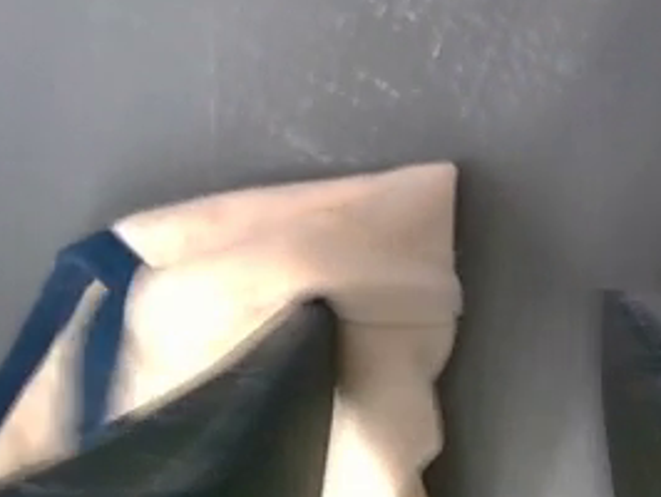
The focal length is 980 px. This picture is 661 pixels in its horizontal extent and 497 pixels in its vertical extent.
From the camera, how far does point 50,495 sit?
0.080 metres

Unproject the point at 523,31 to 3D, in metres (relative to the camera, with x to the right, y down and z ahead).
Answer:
(0.030, -0.034, 0.149)

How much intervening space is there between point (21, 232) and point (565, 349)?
4.92 inches

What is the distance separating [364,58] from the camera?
0.166 meters

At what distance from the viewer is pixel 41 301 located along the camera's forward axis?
22.6 centimetres

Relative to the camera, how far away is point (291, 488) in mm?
116

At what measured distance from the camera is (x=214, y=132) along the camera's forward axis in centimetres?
18.8

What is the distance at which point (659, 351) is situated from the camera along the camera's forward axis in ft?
0.366

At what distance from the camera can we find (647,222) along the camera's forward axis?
0.147m

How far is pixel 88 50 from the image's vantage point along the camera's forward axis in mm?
199

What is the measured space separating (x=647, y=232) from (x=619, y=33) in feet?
0.103

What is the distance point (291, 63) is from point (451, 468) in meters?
0.079

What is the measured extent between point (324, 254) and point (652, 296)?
0.174 feet

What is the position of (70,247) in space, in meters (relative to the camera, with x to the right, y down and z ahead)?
(-0.054, -0.001, 0.217)

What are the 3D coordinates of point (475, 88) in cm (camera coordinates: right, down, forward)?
(2.4, -2.6, 15.6)

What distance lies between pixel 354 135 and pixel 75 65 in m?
0.065

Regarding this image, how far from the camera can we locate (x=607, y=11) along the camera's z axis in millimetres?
140
